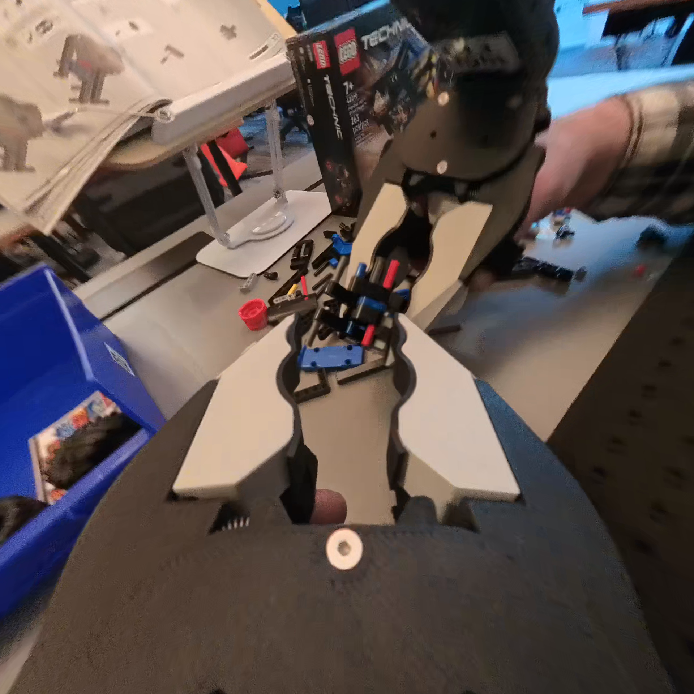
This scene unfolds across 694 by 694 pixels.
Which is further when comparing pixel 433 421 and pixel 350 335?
pixel 350 335

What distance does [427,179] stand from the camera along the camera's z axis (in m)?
0.17

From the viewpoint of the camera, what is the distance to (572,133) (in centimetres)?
17.5

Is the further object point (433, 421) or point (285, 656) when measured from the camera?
point (433, 421)

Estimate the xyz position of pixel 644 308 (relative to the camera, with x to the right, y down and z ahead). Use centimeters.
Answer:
(21.7, -2.8, 21.2)

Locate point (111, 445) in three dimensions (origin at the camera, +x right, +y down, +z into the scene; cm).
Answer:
(-17.1, 7.2, 21.2)

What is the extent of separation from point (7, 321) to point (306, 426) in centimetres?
36.7

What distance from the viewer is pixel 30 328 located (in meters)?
0.34

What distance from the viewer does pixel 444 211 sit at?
185 mm

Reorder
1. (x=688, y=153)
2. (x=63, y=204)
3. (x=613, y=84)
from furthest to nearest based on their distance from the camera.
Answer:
(x=613, y=84)
(x=63, y=204)
(x=688, y=153)

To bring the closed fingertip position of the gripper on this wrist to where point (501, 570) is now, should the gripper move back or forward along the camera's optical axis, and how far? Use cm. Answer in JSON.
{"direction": "back", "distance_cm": 10.5}

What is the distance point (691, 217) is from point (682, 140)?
6.4 cm

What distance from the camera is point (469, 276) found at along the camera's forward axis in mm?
156

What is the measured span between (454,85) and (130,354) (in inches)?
15.97

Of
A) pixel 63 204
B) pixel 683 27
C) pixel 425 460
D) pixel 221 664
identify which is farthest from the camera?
pixel 683 27

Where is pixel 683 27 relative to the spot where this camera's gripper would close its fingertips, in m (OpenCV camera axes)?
(1.550, -1.457, 1.191)

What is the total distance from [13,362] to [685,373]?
24.05 inches

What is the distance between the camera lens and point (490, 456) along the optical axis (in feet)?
0.23

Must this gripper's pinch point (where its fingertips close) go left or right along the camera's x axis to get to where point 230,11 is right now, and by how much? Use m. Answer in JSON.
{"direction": "left", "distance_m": 0.138}

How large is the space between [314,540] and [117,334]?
456mm

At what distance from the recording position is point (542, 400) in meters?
0.20

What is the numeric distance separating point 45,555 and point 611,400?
0.36 m

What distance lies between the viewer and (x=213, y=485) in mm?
63

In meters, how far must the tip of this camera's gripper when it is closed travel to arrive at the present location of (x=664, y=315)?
0.22

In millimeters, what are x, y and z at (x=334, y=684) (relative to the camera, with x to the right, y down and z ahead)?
(-2, 43, 37)

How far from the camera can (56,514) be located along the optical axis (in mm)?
177

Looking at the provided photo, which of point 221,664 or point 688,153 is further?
point 688,153
